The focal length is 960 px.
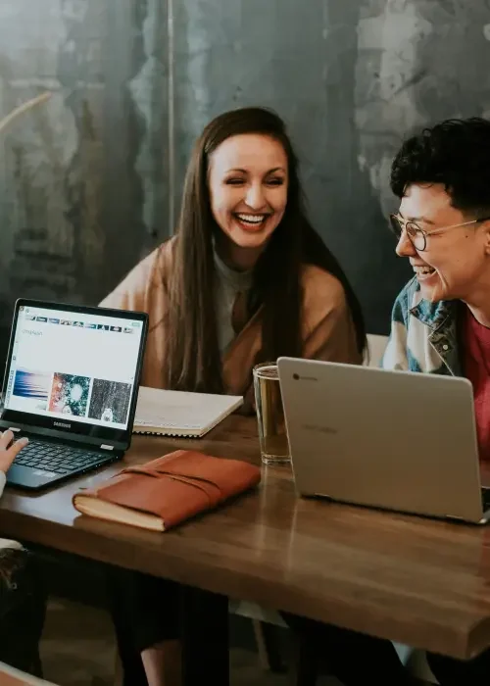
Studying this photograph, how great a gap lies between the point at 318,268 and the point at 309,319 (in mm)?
132

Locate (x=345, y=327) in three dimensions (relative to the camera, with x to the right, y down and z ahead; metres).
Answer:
(0.24, -0.04, 2.34)

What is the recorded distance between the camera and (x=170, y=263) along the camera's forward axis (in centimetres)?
252

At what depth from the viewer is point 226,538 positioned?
1313 millimetres

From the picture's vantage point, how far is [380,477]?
55.3 inches

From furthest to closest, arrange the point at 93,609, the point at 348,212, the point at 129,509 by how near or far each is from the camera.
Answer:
the point at 93,609 > the point at 348,212 > the point at 129,509

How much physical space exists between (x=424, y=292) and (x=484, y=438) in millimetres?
302

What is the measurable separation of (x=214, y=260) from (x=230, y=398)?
54 centimetres

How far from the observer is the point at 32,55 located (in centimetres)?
281

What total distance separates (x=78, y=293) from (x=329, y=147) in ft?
3.08

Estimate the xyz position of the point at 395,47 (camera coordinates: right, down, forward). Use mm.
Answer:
(336, -659, 2148)

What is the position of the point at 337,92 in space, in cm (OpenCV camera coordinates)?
(22, -59, 226)

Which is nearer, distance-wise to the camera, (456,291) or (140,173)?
(456,291)

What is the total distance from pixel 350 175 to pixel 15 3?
1230 millimetres

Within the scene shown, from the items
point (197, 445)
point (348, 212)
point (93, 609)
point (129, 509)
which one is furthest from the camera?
point (93, 609)

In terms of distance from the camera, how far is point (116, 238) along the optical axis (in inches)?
108

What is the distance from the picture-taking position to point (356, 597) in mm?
1128

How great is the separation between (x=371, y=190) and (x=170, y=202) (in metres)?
0.62

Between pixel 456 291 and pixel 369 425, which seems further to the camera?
pixel 456 291

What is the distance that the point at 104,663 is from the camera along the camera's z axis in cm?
246

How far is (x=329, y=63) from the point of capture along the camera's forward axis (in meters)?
2.26

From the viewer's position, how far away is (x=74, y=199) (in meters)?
2.81

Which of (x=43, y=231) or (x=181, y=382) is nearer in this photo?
(x=181, y=382)
